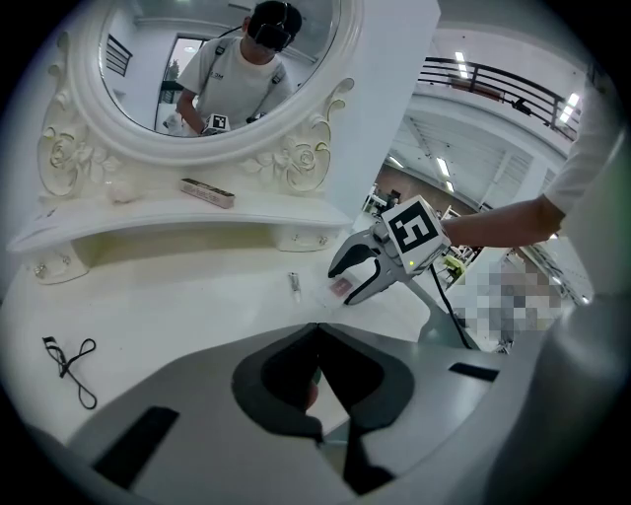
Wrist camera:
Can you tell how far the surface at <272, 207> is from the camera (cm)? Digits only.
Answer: 27.3
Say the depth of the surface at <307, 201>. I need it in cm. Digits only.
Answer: 37.2
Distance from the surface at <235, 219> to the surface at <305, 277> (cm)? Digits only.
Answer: 16.3
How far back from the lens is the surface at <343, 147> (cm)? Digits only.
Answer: 37.6
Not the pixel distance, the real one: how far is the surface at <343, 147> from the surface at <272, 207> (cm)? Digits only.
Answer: 29.2
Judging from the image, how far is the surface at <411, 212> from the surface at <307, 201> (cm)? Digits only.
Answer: 26.2
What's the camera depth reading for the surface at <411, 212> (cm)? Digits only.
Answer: 17.0
